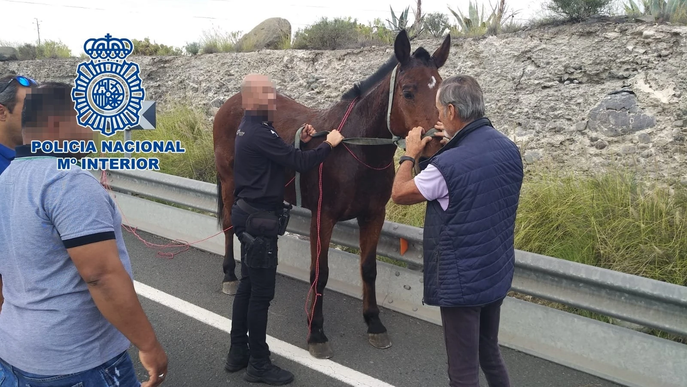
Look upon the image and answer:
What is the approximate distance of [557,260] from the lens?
11.9 ft

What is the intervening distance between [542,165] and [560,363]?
11.5ft

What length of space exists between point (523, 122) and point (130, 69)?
5444 mm

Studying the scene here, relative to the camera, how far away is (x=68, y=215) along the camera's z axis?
168 cm

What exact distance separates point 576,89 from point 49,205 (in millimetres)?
6970

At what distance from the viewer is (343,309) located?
15.0 ft

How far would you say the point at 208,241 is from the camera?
5.97 metres

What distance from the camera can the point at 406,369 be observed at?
3609mm

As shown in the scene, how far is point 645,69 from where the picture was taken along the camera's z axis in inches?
256

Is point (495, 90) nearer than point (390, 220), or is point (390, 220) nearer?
point (390, 220)

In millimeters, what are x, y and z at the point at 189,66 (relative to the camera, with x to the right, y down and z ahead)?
(-3797, -3139, 12023)

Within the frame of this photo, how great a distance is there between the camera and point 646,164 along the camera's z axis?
6141 mm

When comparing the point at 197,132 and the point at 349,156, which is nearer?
the point at 349,156

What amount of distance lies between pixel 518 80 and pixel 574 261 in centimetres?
402

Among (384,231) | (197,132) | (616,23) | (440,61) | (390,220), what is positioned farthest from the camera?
(197,132)

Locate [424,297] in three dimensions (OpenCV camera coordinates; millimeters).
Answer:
(445, 575, 2686)

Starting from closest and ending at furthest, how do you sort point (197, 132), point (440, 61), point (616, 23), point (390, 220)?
point (440, 61) → point (390, 220) → point (616, 23) → point (197, 132)

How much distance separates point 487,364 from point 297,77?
325 inches

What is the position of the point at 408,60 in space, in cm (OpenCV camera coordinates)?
(48, -98, 358)

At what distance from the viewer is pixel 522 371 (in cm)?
353

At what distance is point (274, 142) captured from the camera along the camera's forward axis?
3297 millimetres

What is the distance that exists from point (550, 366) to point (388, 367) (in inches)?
46.9

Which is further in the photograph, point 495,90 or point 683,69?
point 495,90
